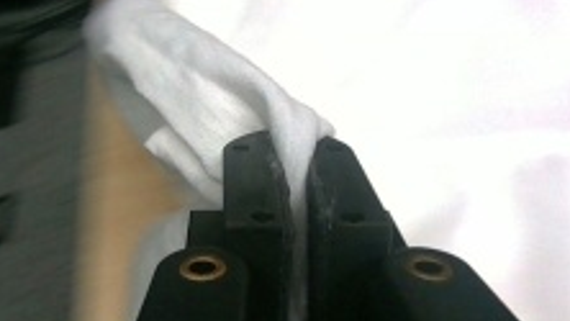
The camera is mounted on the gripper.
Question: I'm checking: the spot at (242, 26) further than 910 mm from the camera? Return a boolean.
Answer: false

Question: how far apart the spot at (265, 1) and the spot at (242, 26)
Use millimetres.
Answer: Estimated: 32 mm.

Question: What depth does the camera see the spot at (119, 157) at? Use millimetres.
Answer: The camera is 325 mm from the spot at (119, 157).

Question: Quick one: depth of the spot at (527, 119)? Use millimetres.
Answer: That's 316 mm.

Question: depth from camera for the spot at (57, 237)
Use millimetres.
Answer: It's 1034 mm away.

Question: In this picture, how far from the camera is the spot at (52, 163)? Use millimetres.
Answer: Estimated at 1157 mm.

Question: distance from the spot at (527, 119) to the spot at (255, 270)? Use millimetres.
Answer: Close to 273 mm.

